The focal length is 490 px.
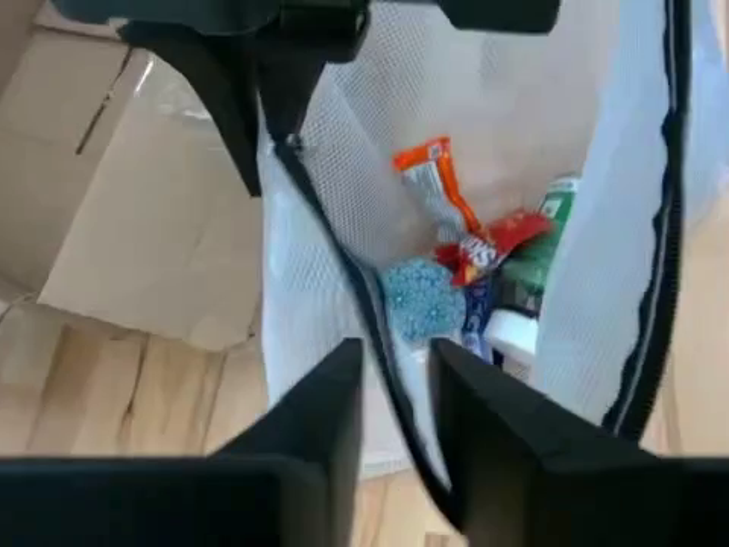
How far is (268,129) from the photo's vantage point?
176 millimetres

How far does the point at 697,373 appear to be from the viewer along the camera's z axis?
307 mm

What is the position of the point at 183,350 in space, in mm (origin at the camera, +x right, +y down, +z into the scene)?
(-138, 58, 371)

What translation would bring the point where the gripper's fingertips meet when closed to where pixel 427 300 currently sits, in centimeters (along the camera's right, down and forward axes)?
(3.1, -0.3, 20.2)

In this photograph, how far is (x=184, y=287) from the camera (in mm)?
270

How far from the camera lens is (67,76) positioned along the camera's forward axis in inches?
18.71

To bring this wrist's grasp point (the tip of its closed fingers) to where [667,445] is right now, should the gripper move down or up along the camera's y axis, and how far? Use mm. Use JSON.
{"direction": "down", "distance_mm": 85}

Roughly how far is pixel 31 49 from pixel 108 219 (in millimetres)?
353

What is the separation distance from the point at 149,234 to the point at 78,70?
1.023ft

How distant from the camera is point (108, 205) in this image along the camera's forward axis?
27.9 cm

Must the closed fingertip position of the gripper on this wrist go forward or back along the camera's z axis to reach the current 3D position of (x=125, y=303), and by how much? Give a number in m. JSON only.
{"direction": "forward", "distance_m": 0.159}

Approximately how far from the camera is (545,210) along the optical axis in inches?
13.03

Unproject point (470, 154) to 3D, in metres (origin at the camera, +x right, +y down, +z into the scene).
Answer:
(0.080, -0.091, 0.377)

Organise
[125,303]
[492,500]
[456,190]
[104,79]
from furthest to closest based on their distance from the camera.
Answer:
[104,79], [456,190], [125,303], [492,500]

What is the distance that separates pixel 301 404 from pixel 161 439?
32.9 centimetres

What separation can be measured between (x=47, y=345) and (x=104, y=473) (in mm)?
433

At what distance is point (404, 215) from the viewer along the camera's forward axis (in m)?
0.348

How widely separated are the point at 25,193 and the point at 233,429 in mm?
298

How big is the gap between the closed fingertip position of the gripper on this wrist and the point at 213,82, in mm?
114

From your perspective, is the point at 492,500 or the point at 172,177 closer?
the point at 492,500

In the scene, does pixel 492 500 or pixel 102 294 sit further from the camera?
pixel 102 294

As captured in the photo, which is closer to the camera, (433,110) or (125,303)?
(125,303)

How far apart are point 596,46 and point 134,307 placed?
38.2 centimetres

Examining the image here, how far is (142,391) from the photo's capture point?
36.6 cm

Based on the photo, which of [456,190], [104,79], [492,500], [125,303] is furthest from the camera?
[104,79]

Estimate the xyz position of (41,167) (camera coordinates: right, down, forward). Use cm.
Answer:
(-29.8, -9.7, 44.5)

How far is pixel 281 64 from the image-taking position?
156 mm
